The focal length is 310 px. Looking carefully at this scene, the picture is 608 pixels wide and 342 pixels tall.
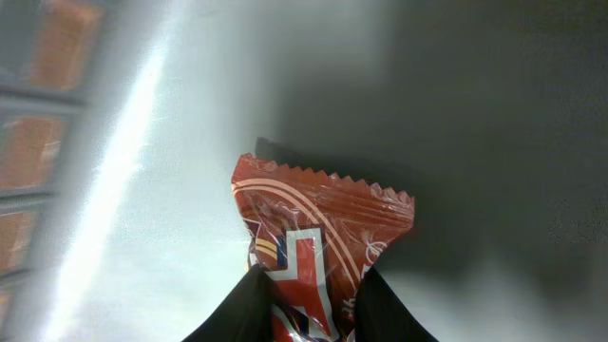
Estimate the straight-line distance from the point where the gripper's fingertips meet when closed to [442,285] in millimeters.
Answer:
43

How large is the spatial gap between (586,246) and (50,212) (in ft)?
0.590

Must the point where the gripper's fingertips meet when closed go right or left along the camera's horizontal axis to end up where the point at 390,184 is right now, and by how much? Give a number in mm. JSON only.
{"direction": "right", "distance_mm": 27}

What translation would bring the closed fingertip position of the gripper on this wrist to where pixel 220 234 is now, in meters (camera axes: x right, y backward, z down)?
(-0.030, -0.016, -0.011)

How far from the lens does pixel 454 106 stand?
8.9 cm

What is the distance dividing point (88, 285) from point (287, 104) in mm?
113

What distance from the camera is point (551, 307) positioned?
8.9 cm

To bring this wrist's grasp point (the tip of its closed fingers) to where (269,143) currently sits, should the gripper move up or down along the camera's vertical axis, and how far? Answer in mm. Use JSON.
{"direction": "up", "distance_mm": 43}

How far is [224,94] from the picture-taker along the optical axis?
0.341 ft

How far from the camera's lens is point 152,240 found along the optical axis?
0.118 metres

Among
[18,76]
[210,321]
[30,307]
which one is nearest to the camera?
[210,321]

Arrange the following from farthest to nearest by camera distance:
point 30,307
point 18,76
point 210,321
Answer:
point 30,307 > point 18,76 > point 210,321

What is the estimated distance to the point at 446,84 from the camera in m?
0.089

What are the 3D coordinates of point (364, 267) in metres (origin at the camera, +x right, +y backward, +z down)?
(0.015, -0.081, 0.025)

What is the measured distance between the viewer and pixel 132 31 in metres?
0.101

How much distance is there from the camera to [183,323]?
11.9 centimetres

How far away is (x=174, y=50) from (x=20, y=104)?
0.047 metres

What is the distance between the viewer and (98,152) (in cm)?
11.4

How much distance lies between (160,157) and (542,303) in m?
0.132

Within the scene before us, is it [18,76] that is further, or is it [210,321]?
[18,76]

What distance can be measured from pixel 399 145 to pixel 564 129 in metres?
0.044

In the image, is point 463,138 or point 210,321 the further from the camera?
point 463,138

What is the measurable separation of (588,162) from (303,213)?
7.9 centimetres

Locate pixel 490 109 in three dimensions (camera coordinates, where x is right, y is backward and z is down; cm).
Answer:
(5.2, -8.7, -1.7)

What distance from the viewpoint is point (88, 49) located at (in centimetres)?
9.4

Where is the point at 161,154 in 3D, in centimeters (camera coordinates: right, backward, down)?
(-5.3, -11.2, -0.6)

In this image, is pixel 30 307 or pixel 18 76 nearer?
pixel 18 76
